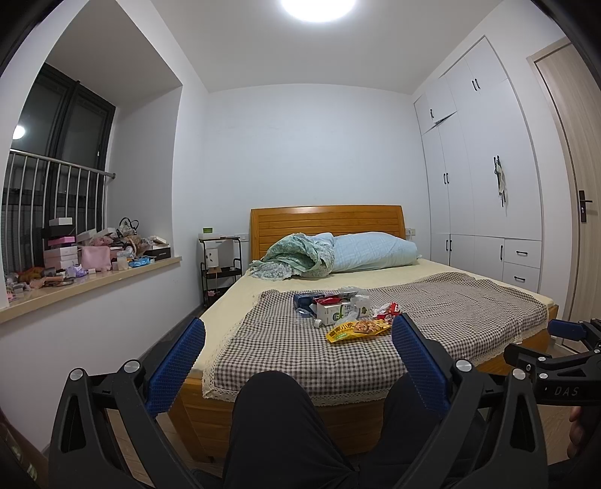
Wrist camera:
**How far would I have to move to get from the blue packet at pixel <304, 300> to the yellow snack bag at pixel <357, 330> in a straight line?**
34cm

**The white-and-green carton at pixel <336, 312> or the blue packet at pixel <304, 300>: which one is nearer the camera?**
the white-and-green carton

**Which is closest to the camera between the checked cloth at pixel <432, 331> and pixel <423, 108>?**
the checked cloth at pixel <432, 331>

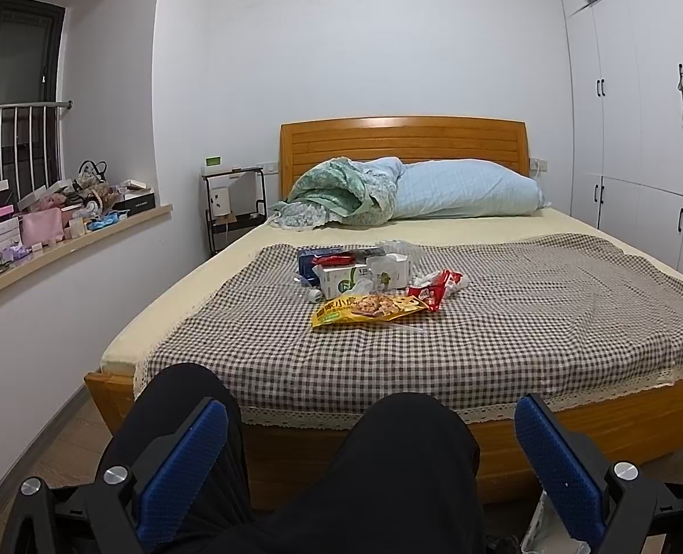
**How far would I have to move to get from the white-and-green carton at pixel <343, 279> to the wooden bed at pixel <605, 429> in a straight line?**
68cm

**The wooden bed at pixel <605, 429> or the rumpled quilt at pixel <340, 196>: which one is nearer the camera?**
the wooden bed

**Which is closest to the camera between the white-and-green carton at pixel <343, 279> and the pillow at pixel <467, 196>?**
the white-and-green carton

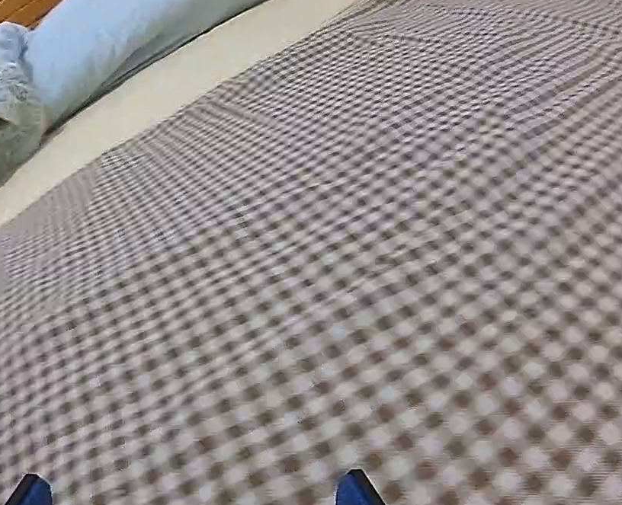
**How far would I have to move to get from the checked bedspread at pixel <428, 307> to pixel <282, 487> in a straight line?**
10cm

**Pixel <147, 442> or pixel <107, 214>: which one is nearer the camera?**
pixel <147, 442>

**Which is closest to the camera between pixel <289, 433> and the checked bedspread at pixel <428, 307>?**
pixel <289, 433>

